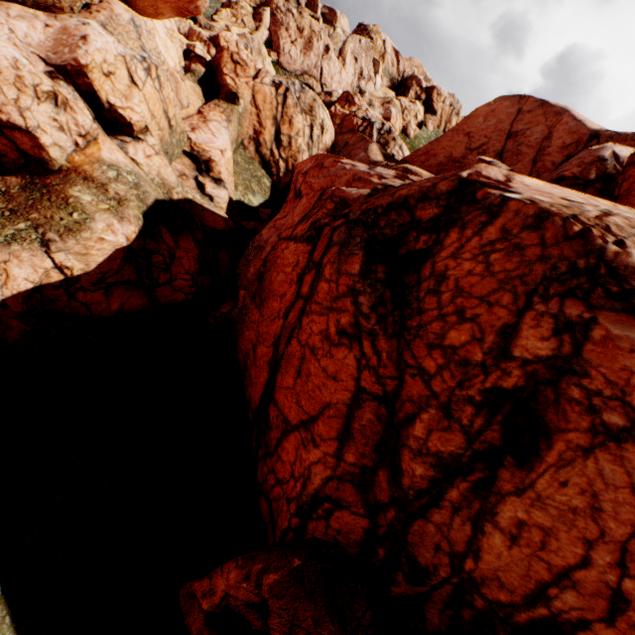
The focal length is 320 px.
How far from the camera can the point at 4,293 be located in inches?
421

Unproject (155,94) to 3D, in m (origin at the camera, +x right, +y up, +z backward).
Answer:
(-8.17, 11.21, -15.98)

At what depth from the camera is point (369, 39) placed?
50.9 meters

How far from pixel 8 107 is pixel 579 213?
1836 cm

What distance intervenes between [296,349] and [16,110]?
13391 millimetres

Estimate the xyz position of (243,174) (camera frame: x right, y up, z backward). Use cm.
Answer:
(-586, 1137, -2519)

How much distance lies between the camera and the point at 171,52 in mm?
23953

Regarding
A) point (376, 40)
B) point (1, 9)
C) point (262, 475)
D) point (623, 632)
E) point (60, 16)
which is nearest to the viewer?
point (623, 632)

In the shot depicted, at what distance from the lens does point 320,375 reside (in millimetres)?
9078

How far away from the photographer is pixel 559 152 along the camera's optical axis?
24.1m

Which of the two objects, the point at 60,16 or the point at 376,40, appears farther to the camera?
the point at 376,40

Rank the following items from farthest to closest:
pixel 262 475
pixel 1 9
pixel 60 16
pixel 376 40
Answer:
pixel 376 40 > pixel 60 16 > pixel 1 9 > pixel 262 475

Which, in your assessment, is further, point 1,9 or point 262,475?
point 1,9

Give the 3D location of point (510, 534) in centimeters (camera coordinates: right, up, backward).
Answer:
(435, -488, -715)

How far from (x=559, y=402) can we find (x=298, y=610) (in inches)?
280

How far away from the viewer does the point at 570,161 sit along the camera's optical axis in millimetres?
19734

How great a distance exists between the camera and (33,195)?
1226 cm

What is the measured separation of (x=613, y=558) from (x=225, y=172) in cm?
2396

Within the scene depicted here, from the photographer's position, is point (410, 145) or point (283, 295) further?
point (410, 145)

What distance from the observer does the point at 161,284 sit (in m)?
14.4

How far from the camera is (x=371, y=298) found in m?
8.84

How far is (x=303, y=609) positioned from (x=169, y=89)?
74.6ft

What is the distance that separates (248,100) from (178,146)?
416 inches
